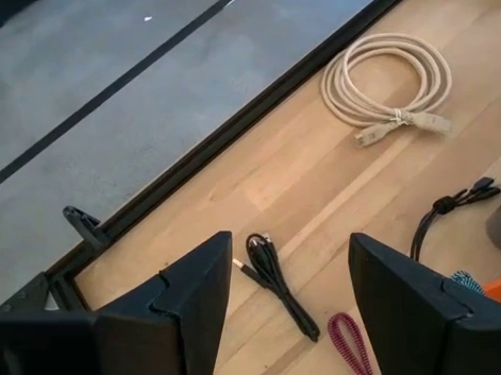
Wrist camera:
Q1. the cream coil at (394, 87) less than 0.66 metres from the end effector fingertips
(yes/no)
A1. Yes

